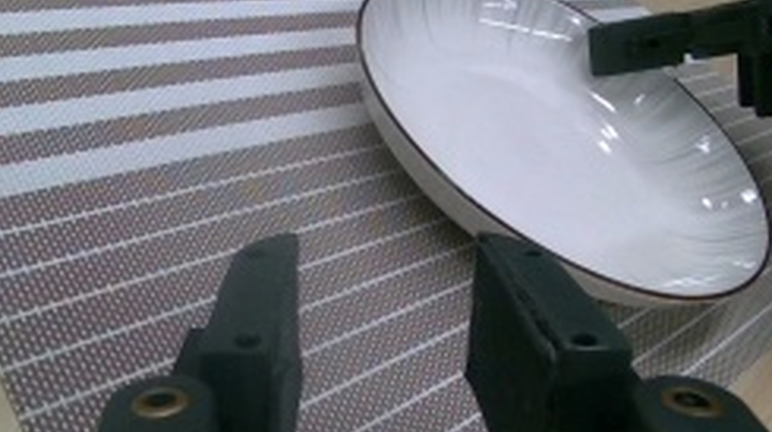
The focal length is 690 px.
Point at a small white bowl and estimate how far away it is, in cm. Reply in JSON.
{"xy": [584, 162], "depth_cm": 29.7}
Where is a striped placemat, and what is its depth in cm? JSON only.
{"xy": [105, 48], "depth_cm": 23.9}
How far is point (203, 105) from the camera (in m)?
0.239
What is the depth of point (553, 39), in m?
0.328
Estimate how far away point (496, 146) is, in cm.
27.8
